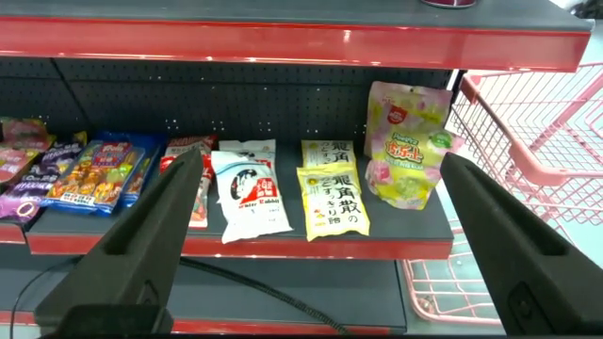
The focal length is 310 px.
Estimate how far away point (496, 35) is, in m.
0.30
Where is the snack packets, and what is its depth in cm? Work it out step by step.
Pixel: (335, 192)
Endpoints: (304, 205), (360, 197)
Span in the image = sqrt((360 - 304)**2 + (205 - 197)**2) = 57 px
True span ~ 11.5 cm
Distance from the camera = focal length * true span / span in the image = 310 * 11.5 / 57 = 62.5 cm
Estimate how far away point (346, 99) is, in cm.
69.4
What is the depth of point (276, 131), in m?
0.76
